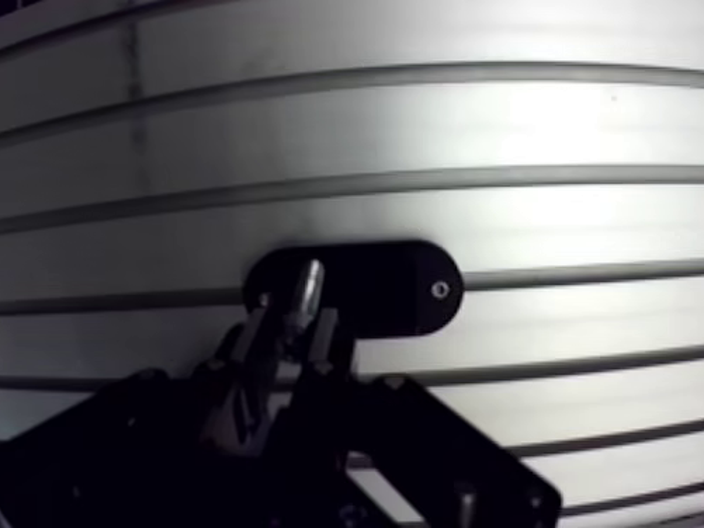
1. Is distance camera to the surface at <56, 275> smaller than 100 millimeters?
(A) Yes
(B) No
B
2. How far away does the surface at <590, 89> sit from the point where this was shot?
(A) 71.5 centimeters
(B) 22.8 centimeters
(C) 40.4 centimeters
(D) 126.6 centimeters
B
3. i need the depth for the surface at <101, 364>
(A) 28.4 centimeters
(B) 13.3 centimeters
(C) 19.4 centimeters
A
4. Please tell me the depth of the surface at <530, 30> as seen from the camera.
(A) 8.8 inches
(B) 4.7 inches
A
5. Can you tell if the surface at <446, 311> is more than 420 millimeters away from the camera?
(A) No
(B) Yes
A
